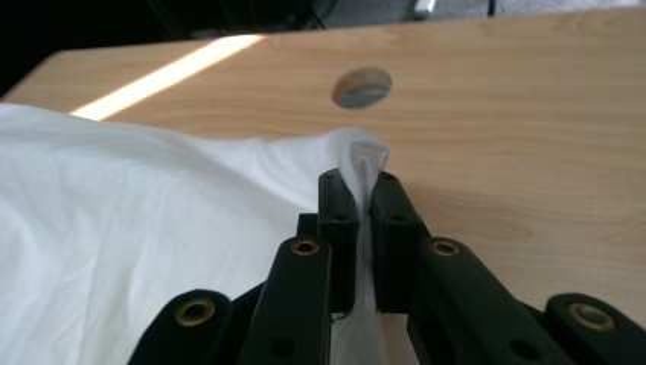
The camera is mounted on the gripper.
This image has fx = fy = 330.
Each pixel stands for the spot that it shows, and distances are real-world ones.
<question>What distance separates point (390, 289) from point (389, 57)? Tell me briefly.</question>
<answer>Straight line: 24.3 centimeters.</answer>
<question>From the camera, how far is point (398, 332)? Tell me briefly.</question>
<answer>Close to 15.0 centimeters.</answer>
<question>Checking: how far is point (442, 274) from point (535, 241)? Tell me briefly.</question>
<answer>They're about 12.9 centimeters apart.</answer>
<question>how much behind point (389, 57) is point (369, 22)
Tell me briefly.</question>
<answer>Roughly 115.4 centimeters.</answer>
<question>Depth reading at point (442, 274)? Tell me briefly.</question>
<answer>Looks like 6.4 centimeters.</answer>
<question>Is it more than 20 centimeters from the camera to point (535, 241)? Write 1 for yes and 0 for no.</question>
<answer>0</answer>
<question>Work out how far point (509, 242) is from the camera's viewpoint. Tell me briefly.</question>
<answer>I'd estimate 16.6 centimeters.</answer>
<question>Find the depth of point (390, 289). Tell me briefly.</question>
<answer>Its depth is about 8.0 centimeters.</answer>
